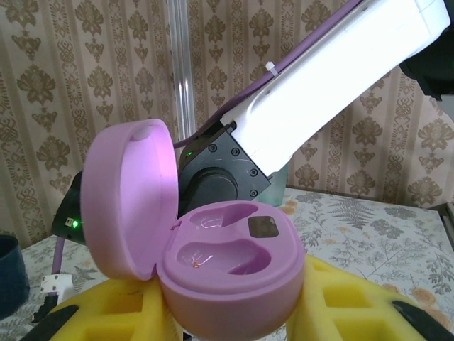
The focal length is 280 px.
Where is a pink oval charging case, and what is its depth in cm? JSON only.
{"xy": [228, 262], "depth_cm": 7.6}
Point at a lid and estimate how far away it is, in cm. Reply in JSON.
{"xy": [130, 177], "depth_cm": 8.0}
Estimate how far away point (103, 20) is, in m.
0.63
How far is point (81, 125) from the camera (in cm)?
61.2
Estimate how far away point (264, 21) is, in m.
0.72
